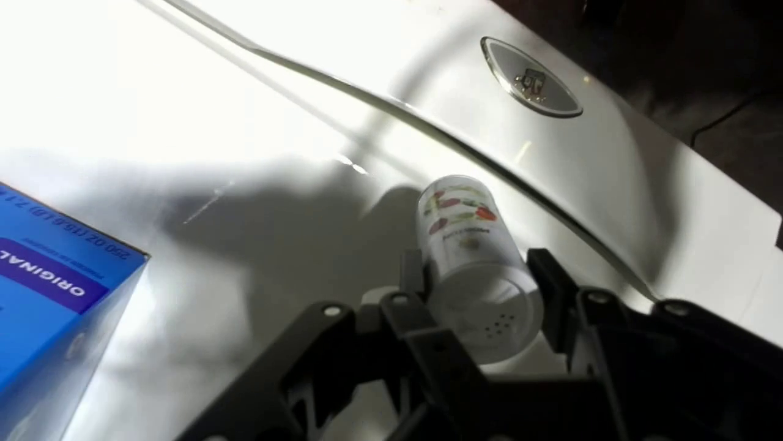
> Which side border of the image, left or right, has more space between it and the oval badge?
left
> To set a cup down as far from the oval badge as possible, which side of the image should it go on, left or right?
left
